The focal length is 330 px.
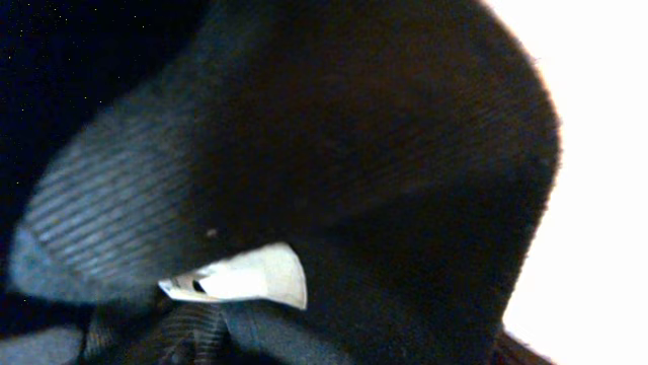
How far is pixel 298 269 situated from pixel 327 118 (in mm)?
33

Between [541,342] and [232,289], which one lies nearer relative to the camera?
[232,289]

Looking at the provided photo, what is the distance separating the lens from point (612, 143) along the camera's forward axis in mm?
68

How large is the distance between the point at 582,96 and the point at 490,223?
3.3 cm

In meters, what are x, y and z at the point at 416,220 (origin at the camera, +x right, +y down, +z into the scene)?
(0.018, 0.007, 0.064)

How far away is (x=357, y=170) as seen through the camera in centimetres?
5.9

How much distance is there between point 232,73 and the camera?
0.055 meters

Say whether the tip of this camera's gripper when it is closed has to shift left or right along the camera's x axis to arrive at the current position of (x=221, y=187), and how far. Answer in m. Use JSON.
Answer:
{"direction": "left", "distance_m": 0.017}

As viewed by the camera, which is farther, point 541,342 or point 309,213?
point 541,342

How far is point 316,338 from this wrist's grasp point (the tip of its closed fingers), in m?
0.029

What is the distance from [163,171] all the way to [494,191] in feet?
0.194

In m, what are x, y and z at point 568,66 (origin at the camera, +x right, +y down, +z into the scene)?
(0.048, -0.023, 0.064)

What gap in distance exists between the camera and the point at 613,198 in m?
0.072

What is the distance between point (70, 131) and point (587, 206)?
0.342ft

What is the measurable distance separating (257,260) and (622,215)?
82 mm

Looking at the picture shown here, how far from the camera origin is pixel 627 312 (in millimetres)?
83

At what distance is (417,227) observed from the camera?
0.064 metres

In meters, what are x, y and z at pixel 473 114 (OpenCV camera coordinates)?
(0.028, -0.013, 0.061)

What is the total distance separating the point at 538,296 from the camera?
0.283ft

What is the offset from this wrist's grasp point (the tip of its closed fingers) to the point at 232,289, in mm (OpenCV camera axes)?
(-19, -11, -24)

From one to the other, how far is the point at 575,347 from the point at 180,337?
4.06 inches

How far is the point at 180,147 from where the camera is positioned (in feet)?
0.175

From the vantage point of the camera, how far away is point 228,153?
0.055 meters

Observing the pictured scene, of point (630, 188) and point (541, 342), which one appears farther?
point (541, 342)
